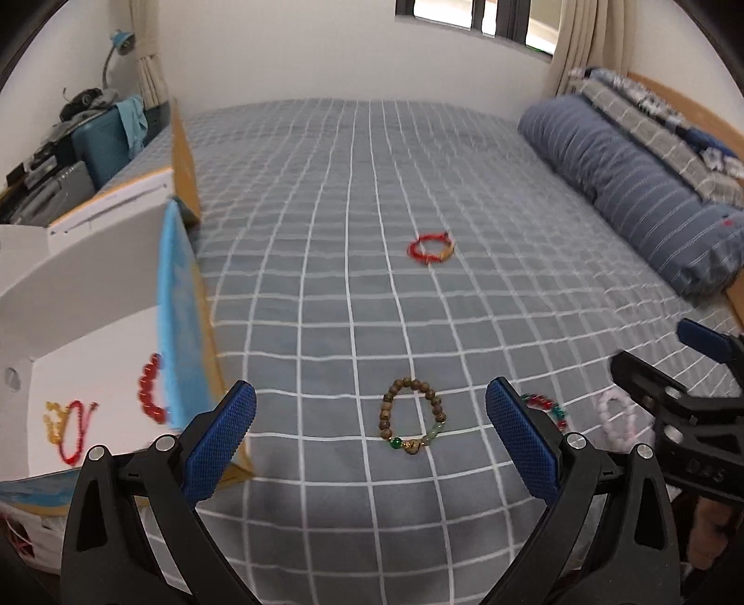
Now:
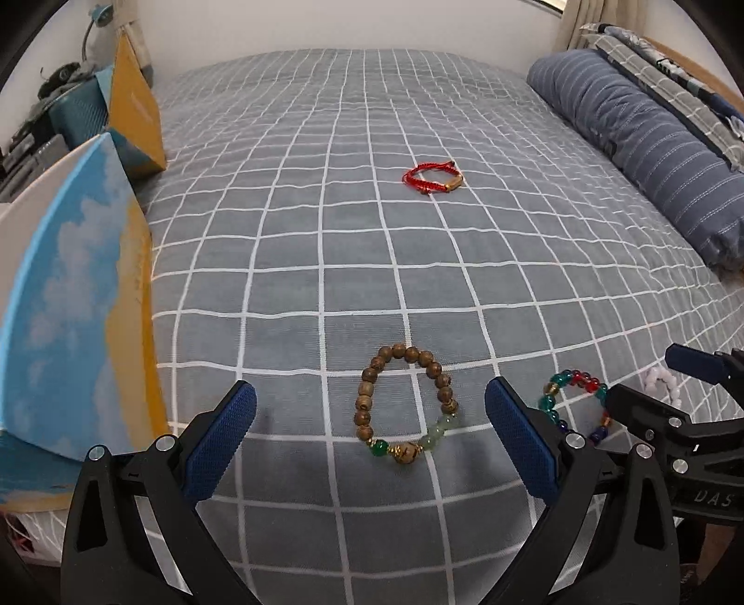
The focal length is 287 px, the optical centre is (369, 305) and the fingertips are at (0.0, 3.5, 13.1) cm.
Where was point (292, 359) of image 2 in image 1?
[336, 388]
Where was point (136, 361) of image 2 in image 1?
[210, 389]
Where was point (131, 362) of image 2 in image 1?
[207, 390]
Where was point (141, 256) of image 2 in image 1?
[203, 306]
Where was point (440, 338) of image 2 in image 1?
[434, 373]
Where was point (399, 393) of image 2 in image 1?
[407, 409]
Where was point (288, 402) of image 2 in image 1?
[335, 416]
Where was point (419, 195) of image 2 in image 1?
[420, 265]
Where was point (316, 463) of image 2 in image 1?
[355, 453]
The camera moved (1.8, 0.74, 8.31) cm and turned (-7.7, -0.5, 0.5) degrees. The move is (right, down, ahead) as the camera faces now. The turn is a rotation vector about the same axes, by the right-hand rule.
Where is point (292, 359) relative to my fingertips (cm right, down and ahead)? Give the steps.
In image 1: (336, 388)
Lens distortion: small
With the camera's turn undone = (336, 388) rotated by (7.7, 0.5, -0.5) degrees = (340, 348)
Disparity in x = 340 - 292 = 48 px
Pixels from centre = 340 - 369 = -29 px
Depth = (focal length * move right - pixels from centre * move ahead) / disparity = (287 * 1.8 - (-29) * 8.31) / 48 = (516.6 - (-240.99)) / 48 = 757.59 / 48 = 15.8 cm
Right of the camera ~ -4.4 cm
Down from the camera ~ 3.1 cm
From the fingertips = (right, down, depth) - fingertips = (-4.4, 3.1, 15.8) - (0.0, 3.5, 13.1) = (-4.4, -0.4, 2.7) cm
Would the fingertips close on that exact spot? no
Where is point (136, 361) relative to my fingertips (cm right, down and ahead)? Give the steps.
In image 1: (210, 389)
Lens distortion: too large to triangulate
Depth ~ 12.3 cm
Right of the camera ~ -13.5 cm
Down from the camera ~ 3.2 cm
From the fingertips = (right, down, depth) - fingertips = (-13.5, 3.2, 12.3) - (0.0, 3.5, 13.1) = (-13.5, -0.3, -0.8) cm
Would the fingertips close on that exact spot? no
